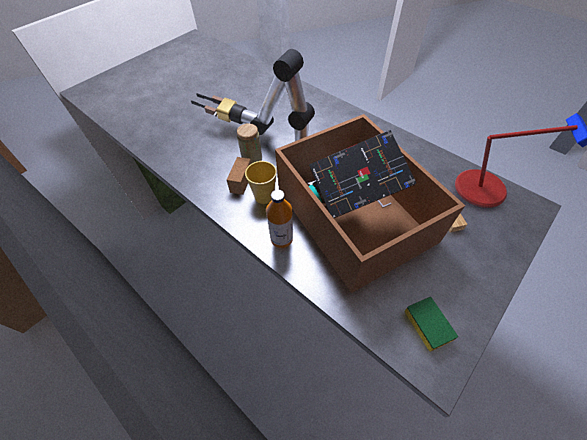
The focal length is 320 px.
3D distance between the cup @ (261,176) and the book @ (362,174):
13 inches
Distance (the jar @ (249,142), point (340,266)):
19 inches
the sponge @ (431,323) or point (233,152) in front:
the sponge @ (431,323)
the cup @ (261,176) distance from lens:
39 inches
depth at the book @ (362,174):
32 inches
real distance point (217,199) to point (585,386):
74 inches
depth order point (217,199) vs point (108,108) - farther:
point (108,108)
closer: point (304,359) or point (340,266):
point (340,266)
